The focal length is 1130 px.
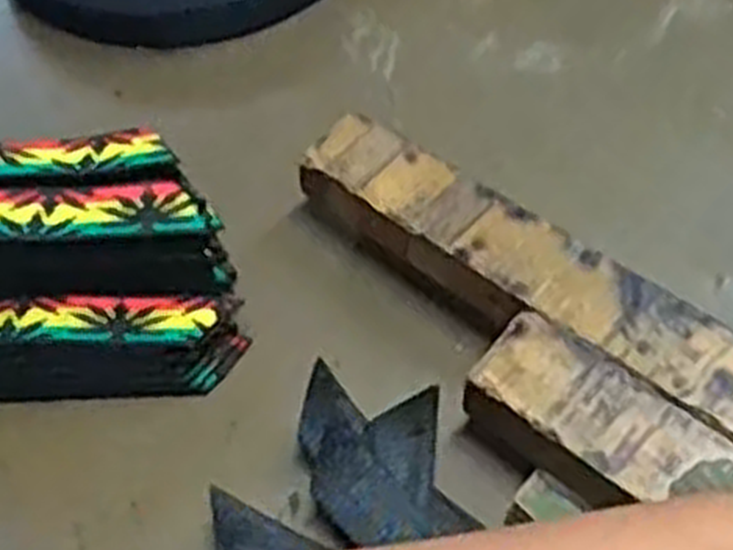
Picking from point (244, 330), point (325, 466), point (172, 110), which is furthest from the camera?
point (172, 110)

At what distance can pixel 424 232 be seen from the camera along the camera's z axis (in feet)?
1.428

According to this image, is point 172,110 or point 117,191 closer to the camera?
point 117,191

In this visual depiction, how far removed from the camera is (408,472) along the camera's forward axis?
15.80 inches

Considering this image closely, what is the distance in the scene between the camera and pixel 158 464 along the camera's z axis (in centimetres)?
42.1

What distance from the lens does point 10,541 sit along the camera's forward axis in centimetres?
40.1

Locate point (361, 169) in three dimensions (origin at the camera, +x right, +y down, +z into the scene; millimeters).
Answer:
(-2, -42, 455)

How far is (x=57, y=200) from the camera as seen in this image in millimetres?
420

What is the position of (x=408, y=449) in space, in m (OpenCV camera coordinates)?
(0.014, 0.060, 0.404)

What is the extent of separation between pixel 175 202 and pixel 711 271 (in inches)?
8.74

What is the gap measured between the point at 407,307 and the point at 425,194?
0.053 meters

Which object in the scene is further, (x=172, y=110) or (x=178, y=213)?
(x=172, y=110)

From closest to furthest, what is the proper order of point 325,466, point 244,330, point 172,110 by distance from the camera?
1. point 325,466
2. point 244,330
3. point 172,110

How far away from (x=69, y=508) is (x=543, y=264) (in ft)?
0.634

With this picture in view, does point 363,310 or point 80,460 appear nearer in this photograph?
point 80,460

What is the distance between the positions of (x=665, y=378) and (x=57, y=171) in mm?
234

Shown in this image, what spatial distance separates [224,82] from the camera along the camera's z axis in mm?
551

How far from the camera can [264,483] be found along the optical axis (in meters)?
0.430

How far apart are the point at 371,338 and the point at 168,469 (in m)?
0.099

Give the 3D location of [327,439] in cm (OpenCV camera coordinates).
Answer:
(-1.4, 5.7, 40.1)

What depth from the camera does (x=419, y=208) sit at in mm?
442

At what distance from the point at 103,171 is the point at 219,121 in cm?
11.7

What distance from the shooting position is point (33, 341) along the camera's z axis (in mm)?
423
